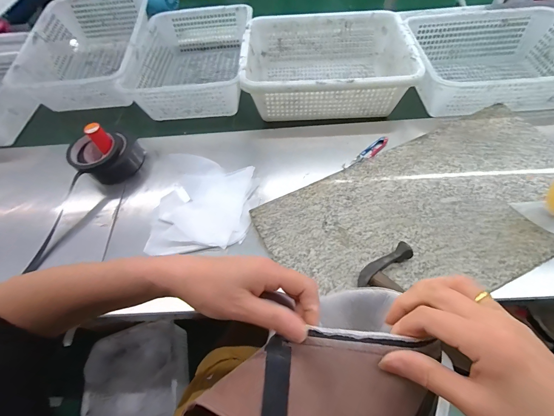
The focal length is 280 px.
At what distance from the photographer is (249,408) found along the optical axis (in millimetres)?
185

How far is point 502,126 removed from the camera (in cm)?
59.5

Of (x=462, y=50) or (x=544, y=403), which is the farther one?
(x=462, y=50)

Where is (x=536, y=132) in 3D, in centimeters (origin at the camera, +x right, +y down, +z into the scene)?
(53.1, -15.5, 58.5)

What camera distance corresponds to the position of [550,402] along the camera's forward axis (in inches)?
5.81

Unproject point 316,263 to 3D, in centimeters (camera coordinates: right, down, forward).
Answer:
(6.6, 9.1, 47.2)

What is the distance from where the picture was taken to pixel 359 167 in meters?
0.566

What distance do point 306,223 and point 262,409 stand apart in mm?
345

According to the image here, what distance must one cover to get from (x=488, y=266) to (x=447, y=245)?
6.4cm

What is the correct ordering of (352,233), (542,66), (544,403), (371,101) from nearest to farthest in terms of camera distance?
(544,403) < (352,233) < (371,101) < (542,66)

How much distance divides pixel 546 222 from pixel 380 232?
27.5cm

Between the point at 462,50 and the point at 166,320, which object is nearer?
the point at 462,50

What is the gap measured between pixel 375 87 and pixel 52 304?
632mm

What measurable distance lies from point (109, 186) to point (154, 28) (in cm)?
52.9

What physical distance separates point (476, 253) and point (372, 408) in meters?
0.384

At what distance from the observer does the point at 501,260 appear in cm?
45.5

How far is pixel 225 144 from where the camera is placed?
30.45 inches

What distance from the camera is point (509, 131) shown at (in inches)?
23.19

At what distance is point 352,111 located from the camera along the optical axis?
0.680 m

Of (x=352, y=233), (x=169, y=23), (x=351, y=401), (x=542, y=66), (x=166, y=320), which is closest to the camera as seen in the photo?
(x=351, y=401)

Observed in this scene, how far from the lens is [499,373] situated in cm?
15.7

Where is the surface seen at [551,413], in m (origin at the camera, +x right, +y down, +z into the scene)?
(0.141, 0.105, 0.147)

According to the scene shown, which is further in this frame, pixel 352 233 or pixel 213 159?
pixel 213 159
